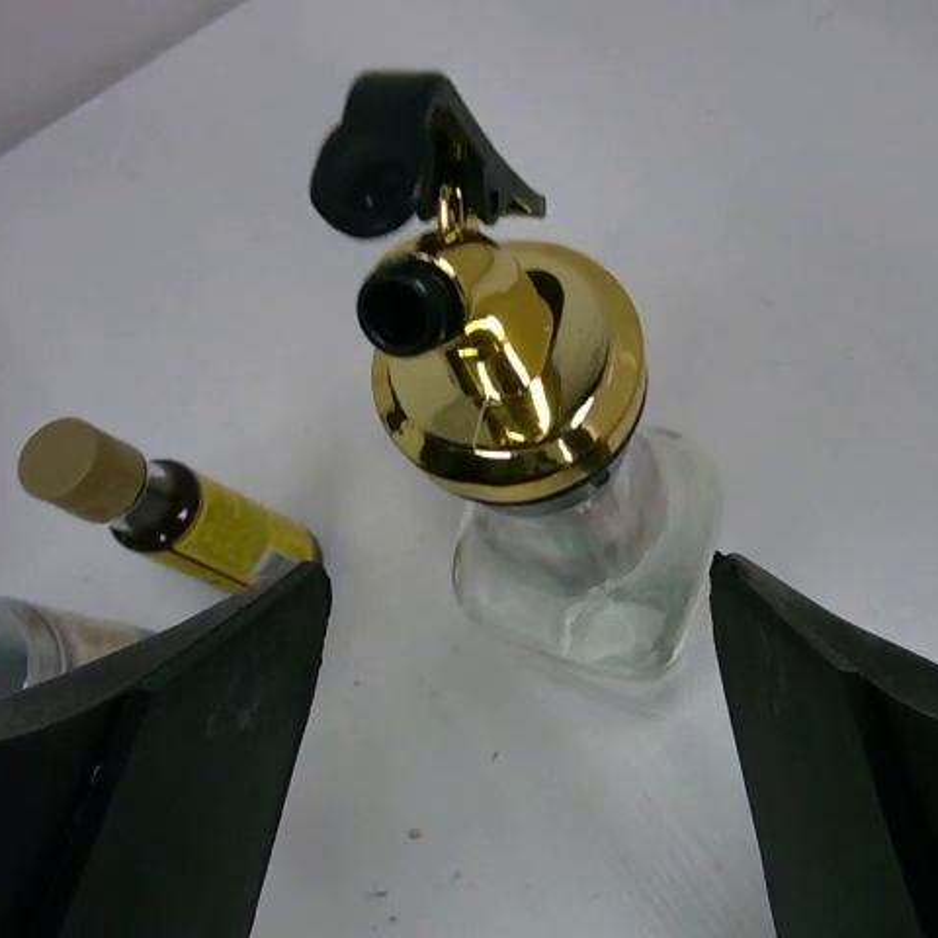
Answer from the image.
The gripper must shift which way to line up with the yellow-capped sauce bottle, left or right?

Left.

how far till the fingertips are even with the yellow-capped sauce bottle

8.6 centimeters.

